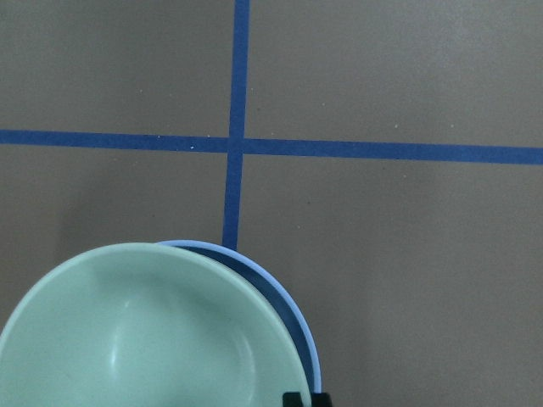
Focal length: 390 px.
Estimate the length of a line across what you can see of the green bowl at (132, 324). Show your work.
Real size: about 12.8 cm
Edges: (6, 325), (283, 325)
Size in pixels = 283 - 6 = 277 px
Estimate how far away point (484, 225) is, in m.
0.232
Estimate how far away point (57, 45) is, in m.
0.273
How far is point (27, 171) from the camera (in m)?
0.271
